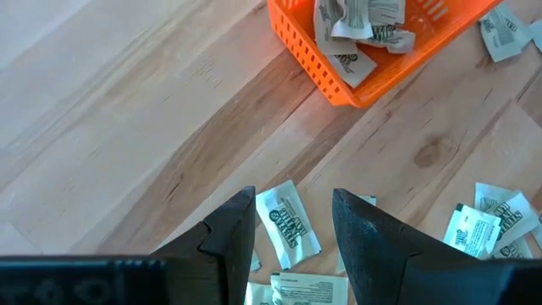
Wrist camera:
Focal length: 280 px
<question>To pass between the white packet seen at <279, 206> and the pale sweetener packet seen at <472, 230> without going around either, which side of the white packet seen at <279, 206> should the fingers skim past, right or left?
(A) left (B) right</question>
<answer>B</answer>
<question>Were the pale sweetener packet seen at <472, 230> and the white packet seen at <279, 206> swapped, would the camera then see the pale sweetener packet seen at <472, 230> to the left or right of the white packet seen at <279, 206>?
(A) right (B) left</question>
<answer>B</answer>
